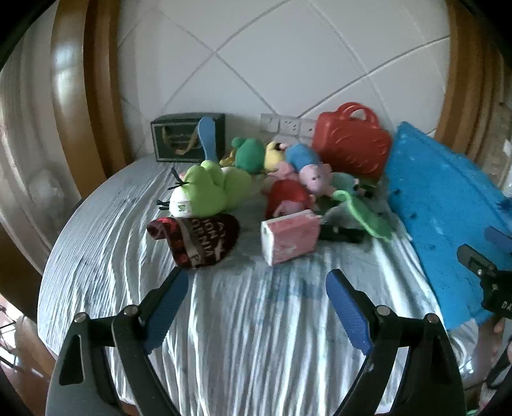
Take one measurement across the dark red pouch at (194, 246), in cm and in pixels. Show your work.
Actual size ≈ 9.8 cm
Edges: (192, 218), (196, 268)
Apparent size = √((196 - 192)² + (268 - 218)²) = 50 px
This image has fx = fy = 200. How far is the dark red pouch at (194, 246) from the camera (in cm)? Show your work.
Distance = focal length · actual size / apparent size = 200 · 9.8 / 50 = 39.2 cm
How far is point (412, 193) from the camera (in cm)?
41.7
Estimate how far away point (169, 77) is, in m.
0.56
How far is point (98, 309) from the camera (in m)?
0.28
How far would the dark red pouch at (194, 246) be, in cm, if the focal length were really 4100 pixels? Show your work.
Distance = focal length · actual size / apparent size = 4100 · 9.8 / 50 = 803.6 cm
